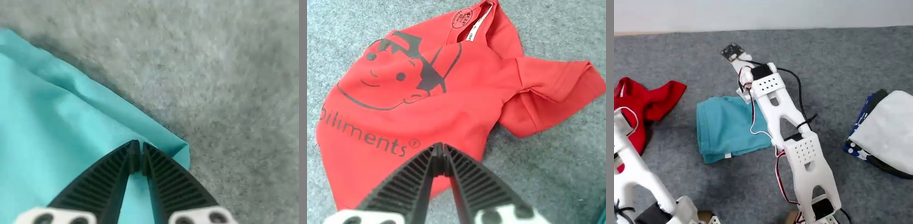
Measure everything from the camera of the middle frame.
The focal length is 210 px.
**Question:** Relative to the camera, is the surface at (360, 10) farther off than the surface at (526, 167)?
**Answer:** Yes

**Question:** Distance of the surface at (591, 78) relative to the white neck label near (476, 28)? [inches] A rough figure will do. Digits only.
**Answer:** 5

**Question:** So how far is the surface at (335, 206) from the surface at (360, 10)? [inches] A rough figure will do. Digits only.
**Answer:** 9

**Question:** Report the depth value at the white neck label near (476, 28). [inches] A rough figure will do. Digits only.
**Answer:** 9

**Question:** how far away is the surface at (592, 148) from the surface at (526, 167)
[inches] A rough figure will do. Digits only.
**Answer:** 3

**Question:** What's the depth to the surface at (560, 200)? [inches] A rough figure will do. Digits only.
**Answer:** 8

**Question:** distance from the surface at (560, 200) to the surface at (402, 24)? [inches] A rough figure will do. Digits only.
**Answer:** 10

